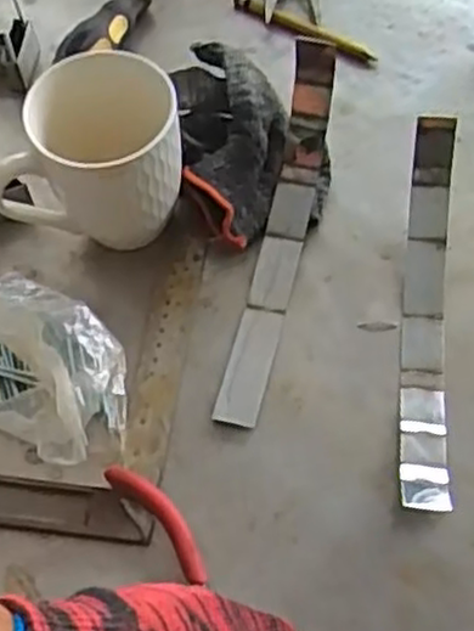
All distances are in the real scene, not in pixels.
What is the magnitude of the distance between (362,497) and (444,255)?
0.550 ft

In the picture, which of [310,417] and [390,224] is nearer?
[310,417]

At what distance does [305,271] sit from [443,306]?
0.296 feet

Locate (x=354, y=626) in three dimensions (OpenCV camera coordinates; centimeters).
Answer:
(6.2, 16.5, 44.3)

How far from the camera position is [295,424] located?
1.629 feet

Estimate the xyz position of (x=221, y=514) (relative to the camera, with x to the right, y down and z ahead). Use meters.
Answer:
(-0.008, 0.111, 0.471)

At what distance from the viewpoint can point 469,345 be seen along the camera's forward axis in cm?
51.3

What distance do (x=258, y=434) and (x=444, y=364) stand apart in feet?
0.397

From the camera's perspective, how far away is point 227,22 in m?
0.667

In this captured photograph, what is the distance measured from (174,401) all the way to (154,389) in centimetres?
1.6

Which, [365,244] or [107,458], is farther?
[365,244]

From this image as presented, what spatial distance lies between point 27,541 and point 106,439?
0.070 metres

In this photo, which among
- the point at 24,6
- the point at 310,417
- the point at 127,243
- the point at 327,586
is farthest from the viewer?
the point at 24,6

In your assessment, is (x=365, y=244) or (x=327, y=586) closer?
(x=327, y=586)

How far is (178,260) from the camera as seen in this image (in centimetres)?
55.9

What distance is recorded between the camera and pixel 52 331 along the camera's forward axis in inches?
18.93

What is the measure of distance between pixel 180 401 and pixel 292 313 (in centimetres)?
9.1

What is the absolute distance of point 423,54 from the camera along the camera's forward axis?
639mm

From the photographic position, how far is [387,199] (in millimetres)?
566

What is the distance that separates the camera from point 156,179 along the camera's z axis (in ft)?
1.614

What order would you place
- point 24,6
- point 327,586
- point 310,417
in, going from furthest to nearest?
point 24,6, point 310,417, point 327,586

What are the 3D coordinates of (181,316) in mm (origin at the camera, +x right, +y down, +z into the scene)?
(-34, 1, 535)

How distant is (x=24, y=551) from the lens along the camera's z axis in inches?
18.66
